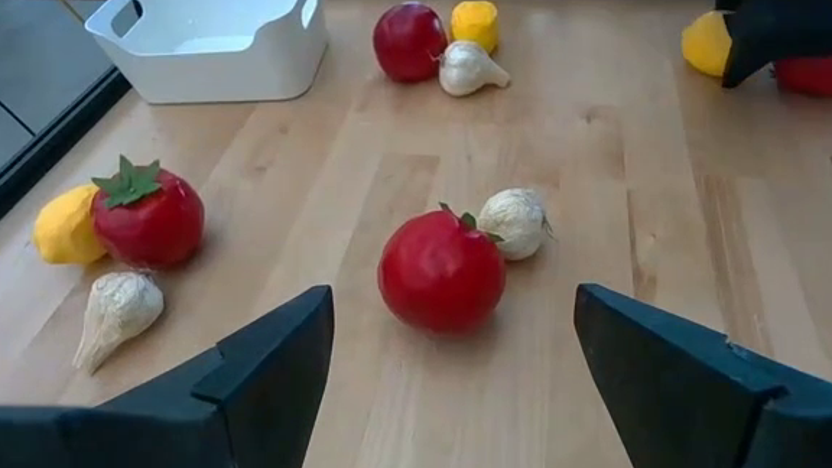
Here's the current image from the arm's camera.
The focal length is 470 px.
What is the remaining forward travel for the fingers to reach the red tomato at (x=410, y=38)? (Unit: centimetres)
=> Approx. 35.4 centimetres
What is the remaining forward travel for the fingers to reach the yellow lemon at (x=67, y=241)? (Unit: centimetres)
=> Approx. 19.4 centimetres
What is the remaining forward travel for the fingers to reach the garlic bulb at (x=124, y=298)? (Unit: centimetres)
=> Approx. 15.1 centimetres
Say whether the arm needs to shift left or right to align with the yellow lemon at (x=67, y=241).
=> Left
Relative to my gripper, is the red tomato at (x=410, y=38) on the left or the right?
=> Left
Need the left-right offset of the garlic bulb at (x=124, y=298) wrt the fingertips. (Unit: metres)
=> 0.181 metres left
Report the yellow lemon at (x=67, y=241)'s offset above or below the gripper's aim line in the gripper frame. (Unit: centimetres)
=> 5.8 centimetres down
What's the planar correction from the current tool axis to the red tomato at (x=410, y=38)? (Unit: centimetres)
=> 1.0 centimetres left and 7.5 centimetres up
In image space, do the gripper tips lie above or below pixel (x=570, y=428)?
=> Above
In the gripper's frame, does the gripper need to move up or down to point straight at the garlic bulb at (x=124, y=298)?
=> Down
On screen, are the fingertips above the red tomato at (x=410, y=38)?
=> No
